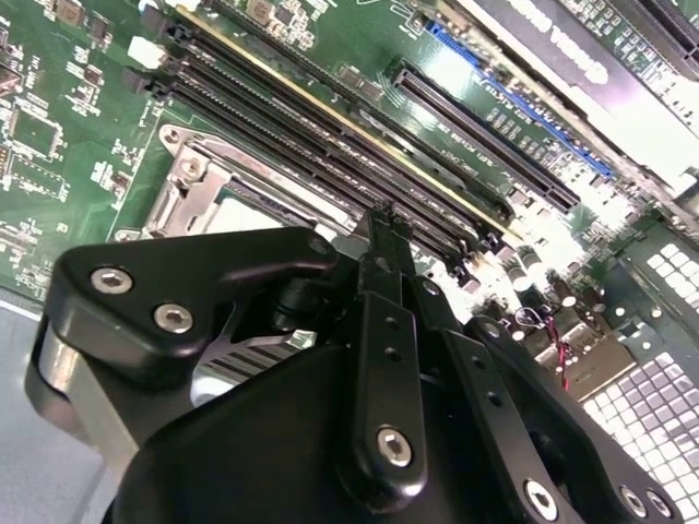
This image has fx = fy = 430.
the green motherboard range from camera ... 0.17 m.
